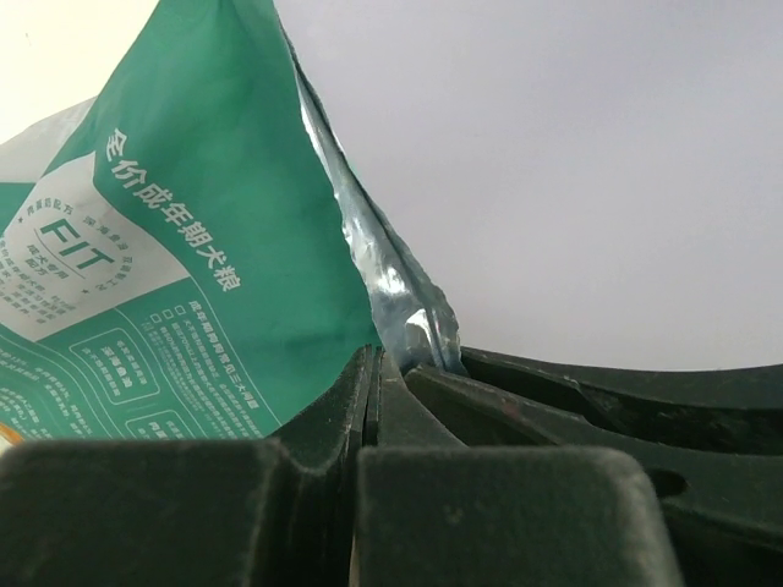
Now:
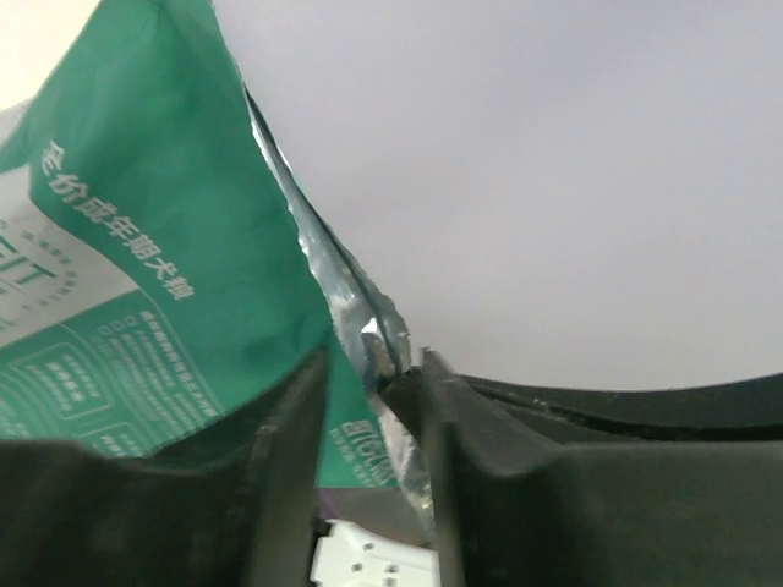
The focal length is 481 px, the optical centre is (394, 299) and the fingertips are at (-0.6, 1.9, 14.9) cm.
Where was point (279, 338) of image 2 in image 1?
[321, 332]
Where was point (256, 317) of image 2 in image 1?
[298, 309]
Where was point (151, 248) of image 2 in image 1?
[203, 236]
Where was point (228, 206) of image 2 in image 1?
[278, 195]
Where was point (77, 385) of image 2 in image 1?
[128, 372]
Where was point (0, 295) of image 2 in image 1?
[63, 279]
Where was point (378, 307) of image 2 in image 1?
[428, 298]
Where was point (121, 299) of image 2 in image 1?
[173, 286]
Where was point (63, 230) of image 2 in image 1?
[122, 216]
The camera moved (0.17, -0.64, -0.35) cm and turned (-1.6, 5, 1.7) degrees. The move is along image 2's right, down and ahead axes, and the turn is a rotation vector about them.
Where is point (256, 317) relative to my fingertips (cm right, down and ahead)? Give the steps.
Match in image 1: (298, 309)
Lens distortion: small
Corrected for the turn = (298, 309) rotated by (1.6, -5, -1.7) degrees = (254, 299)
Parallax in y = 299 - 317 = -18 px
Pixels from centre = 299 - 299 = 0 px
Depth = (focal length * move down - pixels from centre * move ahead) / parallax = (481 * (-0.64) - 0 * (-0.35)) / (-18) = (-307.84 - 0) / (-18) = -307.84 / (-18) = 17.1 cm
Right of the camera = (x - centre x) * depth / focal length = (256 - 394) * 17.1 / 481 = -4.9 cm
Down from the camera = (y - centre y) * depth / focal length = (317 - 299) * 17.1 / 481 = 0.6 cm
From the fingertips = (right, down, depth) - fingertips = (-4.9, 0.6, 17.1) - (-0.6, 1.9, 14.9) = (-4.3, -1.3, 2.2) cm
Between the fingers? no
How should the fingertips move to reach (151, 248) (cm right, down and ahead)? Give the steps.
Match in image 1: (203, 236)
Lens distortion: small
Corrected for the turn = (203, 236) rotated by (1.6, -5, -1.7) degrees = (150, 226)
Parallax in y = 226 - 248 = -22 px
Pixels from centre = 226 - 299 = -73 px
Depth = (focal length * move down - pixels from centre * move ahead) / parallax = (481 * (-0.64) - (-73) * (-0.35)) / (-22) = (-307.84 - 25.55) / (-22) = -333.39 / (-22) = 15.2 cm
Right of the camera = (x - centre x) * depth / focal length = (151 - 394) * 15.2 / 481 = -7.7 cm
Down from the camera = (y - centre y) * depth / focal length = (248 - 299) * 15.2 / 481 = -1.6 cm
From the fingertips = (right, down, depth) - fingertips = (-7.7, -1.6, 15.2) - (-0.6, 1.9, 14.9) = (-7.1, -3.5, 0.3) cm
Between the fingers? no
